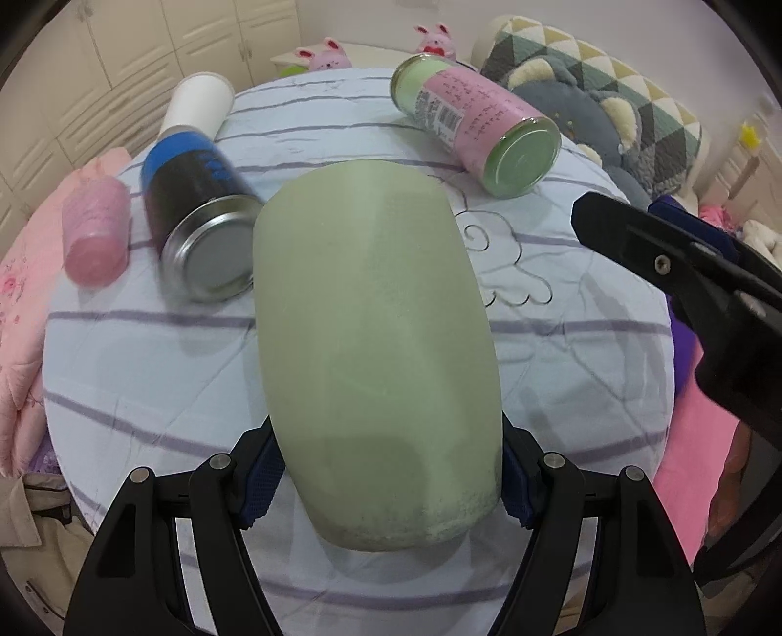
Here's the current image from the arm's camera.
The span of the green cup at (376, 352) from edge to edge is 7 centimetres.
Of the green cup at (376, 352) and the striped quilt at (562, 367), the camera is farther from the striped quilt.
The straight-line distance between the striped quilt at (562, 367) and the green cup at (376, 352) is 11 centimetres.
